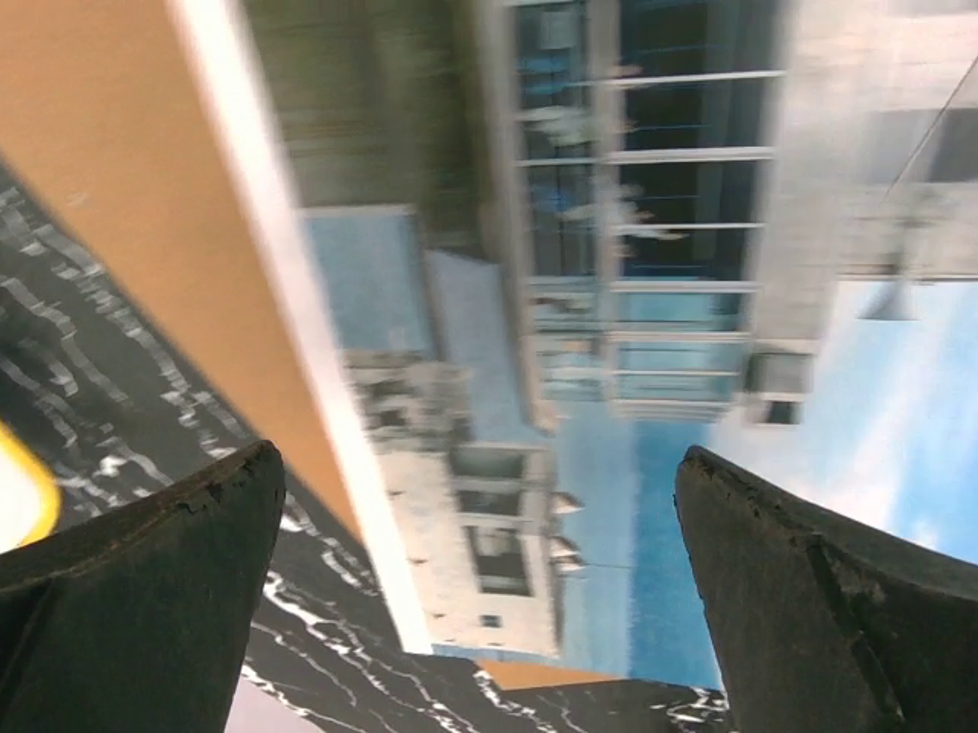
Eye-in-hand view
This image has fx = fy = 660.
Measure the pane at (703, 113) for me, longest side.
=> 1.2 inches
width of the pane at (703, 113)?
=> 0.6 inches
